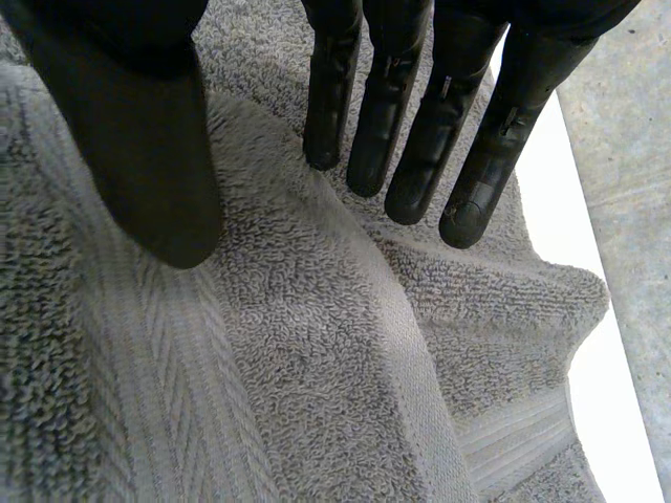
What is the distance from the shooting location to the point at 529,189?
1.236 feet

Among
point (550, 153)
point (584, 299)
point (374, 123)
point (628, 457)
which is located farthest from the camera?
point (550, 153)

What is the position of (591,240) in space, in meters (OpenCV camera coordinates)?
(0.311, -0.009, 0.491)

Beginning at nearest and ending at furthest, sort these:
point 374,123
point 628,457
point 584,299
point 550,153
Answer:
1. point 374,123
2. point 584,299
3. point 628,457
4. point 550,153

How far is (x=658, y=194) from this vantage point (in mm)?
471

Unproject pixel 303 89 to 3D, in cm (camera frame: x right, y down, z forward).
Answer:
(-1.1, -6.1, 16.0)

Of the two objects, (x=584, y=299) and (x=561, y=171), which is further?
(x=561, y=171)

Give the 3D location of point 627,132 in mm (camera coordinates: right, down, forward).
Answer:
(368, -144, 509)

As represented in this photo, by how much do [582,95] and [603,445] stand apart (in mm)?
449

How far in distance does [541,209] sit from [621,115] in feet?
0.826

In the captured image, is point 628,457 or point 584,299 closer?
point 584,299

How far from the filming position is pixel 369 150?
5.66 inches

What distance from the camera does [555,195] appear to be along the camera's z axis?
0.430 m

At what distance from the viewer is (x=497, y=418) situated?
208 mm

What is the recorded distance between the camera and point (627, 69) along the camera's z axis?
1.721 ft

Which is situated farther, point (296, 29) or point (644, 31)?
point (644, 31)

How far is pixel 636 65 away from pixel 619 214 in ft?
0.640

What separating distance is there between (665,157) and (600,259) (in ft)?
0.444

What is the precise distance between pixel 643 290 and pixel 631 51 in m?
0.309

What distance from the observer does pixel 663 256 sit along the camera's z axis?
0.456m

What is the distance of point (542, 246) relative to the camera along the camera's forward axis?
0.360 meters

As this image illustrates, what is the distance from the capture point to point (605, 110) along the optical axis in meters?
0.533

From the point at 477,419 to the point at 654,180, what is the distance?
0.444 meters
